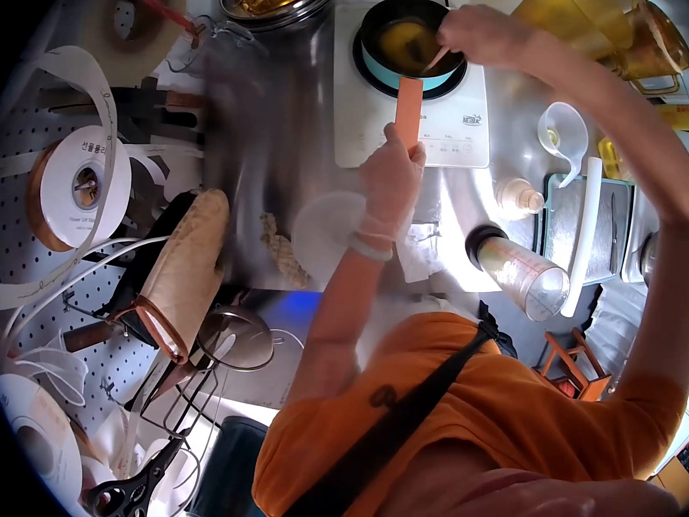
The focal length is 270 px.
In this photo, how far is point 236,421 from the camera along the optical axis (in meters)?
0.397

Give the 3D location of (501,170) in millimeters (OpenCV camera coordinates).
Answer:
(316, -179, 449)

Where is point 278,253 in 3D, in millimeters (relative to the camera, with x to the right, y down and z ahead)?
(-131, -9, 510)

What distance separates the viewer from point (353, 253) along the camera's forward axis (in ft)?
1.114

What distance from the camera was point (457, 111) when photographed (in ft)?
1.247

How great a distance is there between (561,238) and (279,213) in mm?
777

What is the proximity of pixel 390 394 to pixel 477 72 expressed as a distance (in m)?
0.521

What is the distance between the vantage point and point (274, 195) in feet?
2.550

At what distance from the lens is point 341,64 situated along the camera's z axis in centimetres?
37.4

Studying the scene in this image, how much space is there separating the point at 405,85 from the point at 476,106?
0.553 feet

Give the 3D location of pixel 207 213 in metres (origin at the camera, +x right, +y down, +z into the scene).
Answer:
(-0.170, -0.052, 0.290)

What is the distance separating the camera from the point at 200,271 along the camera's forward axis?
0.289 m

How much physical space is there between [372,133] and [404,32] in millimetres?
205

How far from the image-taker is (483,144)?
391mm

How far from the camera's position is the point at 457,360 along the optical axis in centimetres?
28.8

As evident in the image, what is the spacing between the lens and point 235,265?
0.728m
